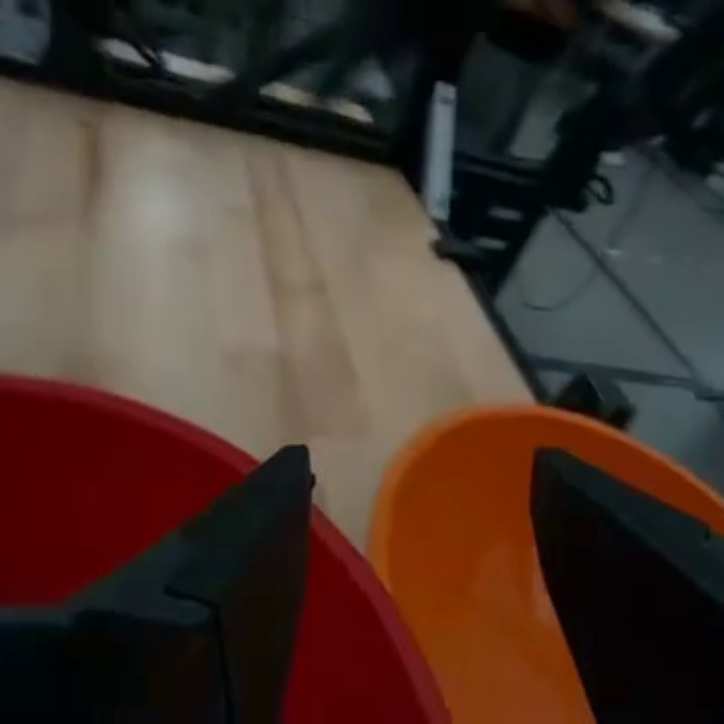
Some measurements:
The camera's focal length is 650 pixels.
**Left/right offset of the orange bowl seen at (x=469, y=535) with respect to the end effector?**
Right by 39 millimetres.

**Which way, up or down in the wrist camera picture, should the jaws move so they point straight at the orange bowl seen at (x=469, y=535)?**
Down.

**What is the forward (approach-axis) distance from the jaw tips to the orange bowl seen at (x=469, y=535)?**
Around 204 millimetres.

